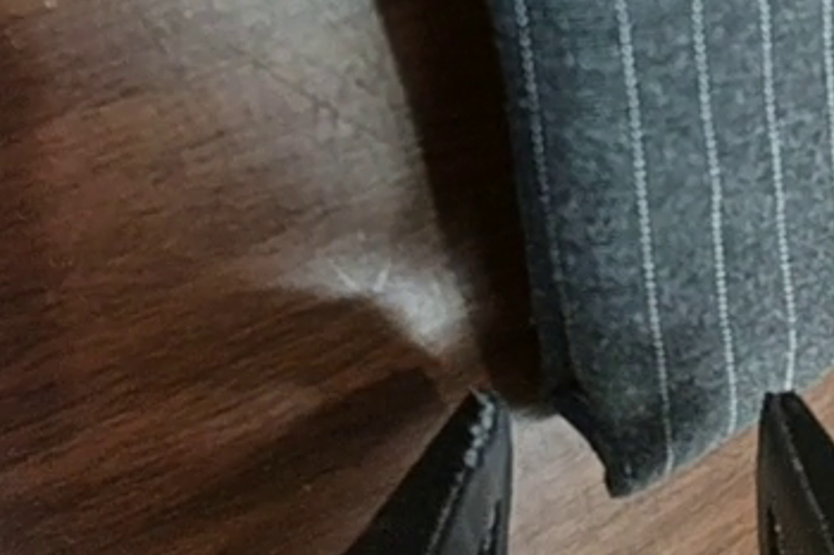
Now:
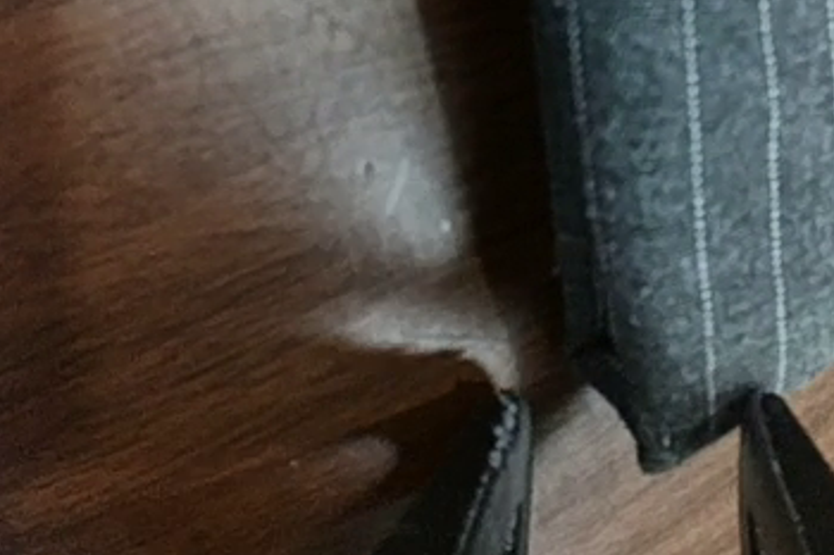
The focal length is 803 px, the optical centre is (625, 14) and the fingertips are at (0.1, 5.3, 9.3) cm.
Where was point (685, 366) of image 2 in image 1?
[643, 404]
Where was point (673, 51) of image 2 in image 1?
[621, 142]
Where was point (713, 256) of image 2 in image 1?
[664, 311]
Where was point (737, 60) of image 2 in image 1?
[680, 146]
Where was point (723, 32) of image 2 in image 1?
[666, 123]
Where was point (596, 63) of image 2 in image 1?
[556, 154]
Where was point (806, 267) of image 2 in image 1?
[752, 319]
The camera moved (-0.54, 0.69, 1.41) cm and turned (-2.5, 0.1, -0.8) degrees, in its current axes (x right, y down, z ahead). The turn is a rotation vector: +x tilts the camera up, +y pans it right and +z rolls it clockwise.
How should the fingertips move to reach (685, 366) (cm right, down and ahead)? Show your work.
Same point in image 1: (643, 404)
Lens distortion: noticeable, but triangulation still works here
Without the rotation = (643, 404) rotated by (2.5, -0.1, 0.8) degrees = (636, 362)
Disparity in x = 636 - 685 = -49 px
Pixels from centre = 636 - 625 = 11 px
Depth = (focal length * move right - pixels from centre * move ahead) / disparity = (803 * (-0.54) - 11 * 1.41) / (-49) = (-433.62 - 15.51) / (-49) = -449.13 / (-49) = 9.2 cm
Right of the camera ≈ 0.7 cm
Down from the camera ≈ 4.3 cm
Offset = (right, down, depth) - fingertips = (0.7, 4.3, 9.2) - (0.1, 5.3, 9.3) = (0.6, -1.0, -0.1) cm
Between the fingers? yes
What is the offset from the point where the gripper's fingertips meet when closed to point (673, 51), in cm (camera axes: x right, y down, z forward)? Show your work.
Same point in image 1: (621, 142)
Lens distortion: small
Without the rotation = (621, 142) rotated by (2.5, -0.1, 0.8) degrees = (618, 106)
Disparity in x = 618 - 673 = -55 px
Pixels from centre = 618 - 625 = -7 px
Depth = (focal length * move right - pixels from centre * move ahead) / disparity = (803 * (-0.54) - (-7) * 1.41) / (-55) = (-433.62 - (-9.87)) / (-55) = -423.75 / (-55) = 7.7 cm
Right of the camera = (x - centre x) * depth / focal length = (673 - 625) * 7.7 / 803 = 0.5 cm
Down from the camera = (y - centre y) * depth / focal length = (51 - 14) * 7.7 / 803 = 0.4 cm
Offset = (right, down, depth) - fingertips = (0.5, 0.4, 7.7) - (0.1, 5.3, 9.3) = (0.4, -4.9, -1.6) cm
Between the fingers? no
